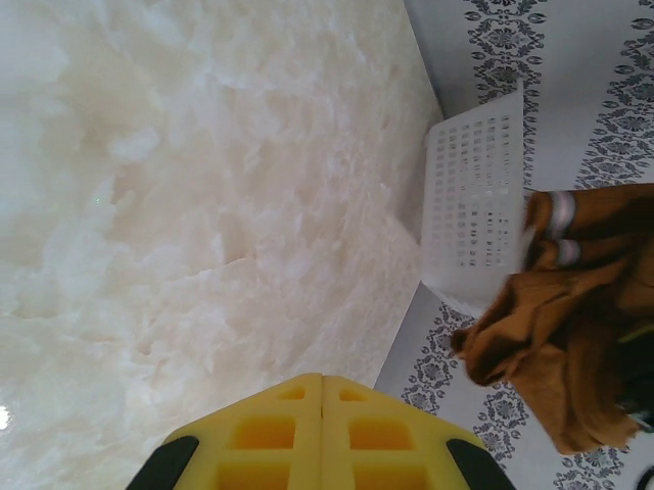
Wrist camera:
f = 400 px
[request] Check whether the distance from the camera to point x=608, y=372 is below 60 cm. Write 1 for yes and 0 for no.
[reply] 1
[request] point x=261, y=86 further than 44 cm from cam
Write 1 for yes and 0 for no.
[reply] 0
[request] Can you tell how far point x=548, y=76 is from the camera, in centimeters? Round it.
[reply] Estimated at 41 cm.
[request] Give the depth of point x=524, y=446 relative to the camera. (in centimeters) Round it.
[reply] Around 65 cm.
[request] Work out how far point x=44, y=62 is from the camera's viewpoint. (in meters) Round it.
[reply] The depth is 0.15 m.
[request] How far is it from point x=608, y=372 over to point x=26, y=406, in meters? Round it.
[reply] roughly 0.39 m
